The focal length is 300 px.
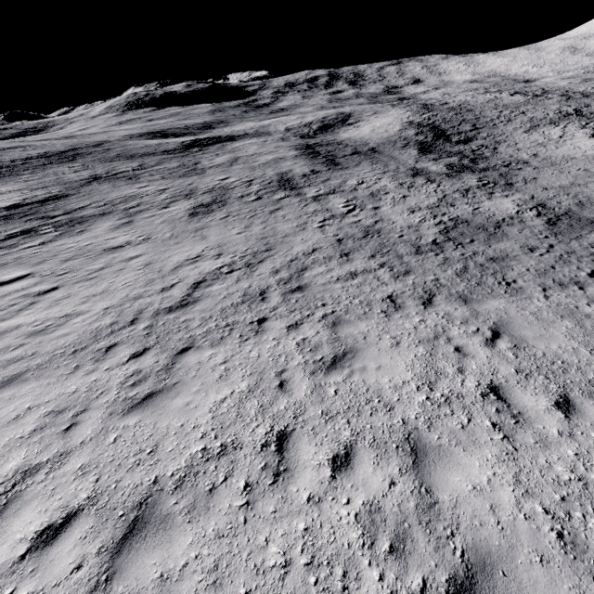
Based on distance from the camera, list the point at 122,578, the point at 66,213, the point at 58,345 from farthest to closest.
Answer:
the point at 66,213 → the point at 58,345 → the point at 122,578

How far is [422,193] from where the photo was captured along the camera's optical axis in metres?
20.7

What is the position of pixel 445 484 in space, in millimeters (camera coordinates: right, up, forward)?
(2077, -2625, 4168)

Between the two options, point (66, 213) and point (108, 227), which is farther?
point (66, 213)

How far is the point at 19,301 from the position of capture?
37.5 ft

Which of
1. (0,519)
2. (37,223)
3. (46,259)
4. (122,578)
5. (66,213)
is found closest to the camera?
(122,578)

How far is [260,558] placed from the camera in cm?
356

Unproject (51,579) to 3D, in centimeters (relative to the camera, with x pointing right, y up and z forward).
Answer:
(-293, -337, 354)

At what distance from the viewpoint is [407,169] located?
27234 millimetres

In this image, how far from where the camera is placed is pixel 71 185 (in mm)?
31219

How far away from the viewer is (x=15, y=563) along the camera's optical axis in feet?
12.2

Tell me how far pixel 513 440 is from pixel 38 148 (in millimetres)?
72061

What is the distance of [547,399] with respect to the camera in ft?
17.7

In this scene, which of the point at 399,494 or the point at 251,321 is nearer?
the point at 399,494

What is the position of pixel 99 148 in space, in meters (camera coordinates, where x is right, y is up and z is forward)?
(-31.52, 23.66, 47.47)

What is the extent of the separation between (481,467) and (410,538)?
1562 millimetres

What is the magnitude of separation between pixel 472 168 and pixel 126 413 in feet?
102

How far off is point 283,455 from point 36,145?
250 feet

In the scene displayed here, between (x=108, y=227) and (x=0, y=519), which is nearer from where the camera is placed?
(x=0, y=519)

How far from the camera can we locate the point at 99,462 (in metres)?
4.93

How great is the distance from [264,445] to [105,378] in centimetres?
446

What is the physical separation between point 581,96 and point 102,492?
243 feet

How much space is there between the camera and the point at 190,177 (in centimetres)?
3031
